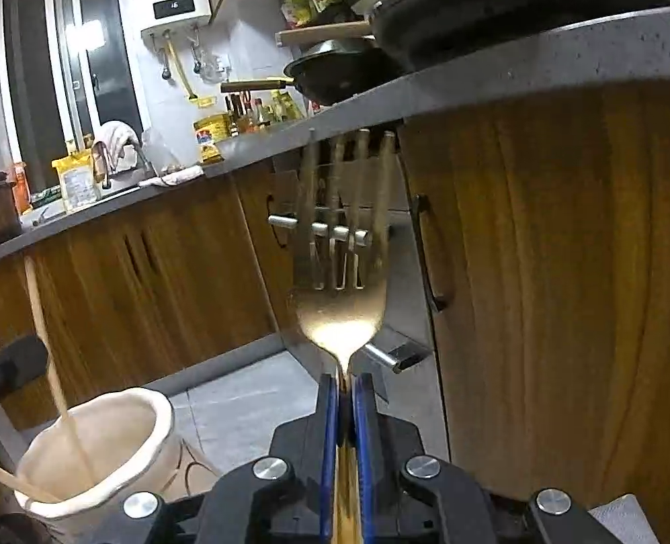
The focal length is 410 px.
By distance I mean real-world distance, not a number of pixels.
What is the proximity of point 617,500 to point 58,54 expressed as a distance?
8.192 ft

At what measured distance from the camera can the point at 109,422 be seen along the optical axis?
16.9 centimetres

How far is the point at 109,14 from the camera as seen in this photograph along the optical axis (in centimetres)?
166.1

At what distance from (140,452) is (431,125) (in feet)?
1.378

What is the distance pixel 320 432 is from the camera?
90 millimetres

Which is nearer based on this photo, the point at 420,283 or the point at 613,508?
the point at 613,508

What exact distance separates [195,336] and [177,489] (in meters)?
1.444

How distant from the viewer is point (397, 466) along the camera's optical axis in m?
0.079

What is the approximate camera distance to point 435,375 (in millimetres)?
612

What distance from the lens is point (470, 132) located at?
38.2cm

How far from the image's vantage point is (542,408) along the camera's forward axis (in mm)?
406

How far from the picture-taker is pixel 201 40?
174.7 cm

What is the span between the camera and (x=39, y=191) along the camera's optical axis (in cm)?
165.8

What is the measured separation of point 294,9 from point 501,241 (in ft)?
4.886

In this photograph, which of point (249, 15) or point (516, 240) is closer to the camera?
point (516, 240)

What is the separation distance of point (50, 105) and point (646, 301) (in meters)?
2.351

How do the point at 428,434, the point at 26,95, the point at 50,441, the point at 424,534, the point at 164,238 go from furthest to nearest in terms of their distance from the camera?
the point at 26,95 → the point at 164,238 → the point at 428,434 → the point at 50,441 → the point at 424,534

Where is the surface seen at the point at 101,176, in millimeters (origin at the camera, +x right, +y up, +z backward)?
(-1052, 437, -1624)

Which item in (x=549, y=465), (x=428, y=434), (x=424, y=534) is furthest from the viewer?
(x=428, y=434)

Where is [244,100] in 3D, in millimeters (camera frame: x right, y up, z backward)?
(-410, 777, -1728)

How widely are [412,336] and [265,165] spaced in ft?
2.119

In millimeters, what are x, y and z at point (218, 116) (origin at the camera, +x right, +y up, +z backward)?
(-523, 698, -1711)

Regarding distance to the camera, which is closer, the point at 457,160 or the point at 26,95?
the point at 457,160
